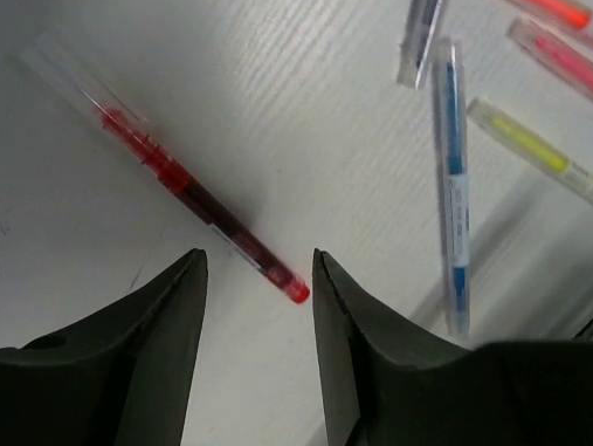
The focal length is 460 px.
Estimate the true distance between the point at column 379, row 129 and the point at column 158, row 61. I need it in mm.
Straight line: 87 millimetres.
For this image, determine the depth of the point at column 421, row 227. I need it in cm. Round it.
It's roughly 21 centimetres from the lens.
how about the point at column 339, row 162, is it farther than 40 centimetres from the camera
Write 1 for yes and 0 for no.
0
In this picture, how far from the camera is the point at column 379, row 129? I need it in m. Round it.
Approximately 0.18 metres.
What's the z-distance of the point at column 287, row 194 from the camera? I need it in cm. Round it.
Maybe 19 centimetres.
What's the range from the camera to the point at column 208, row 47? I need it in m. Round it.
Its depth is about 0.15 metres.
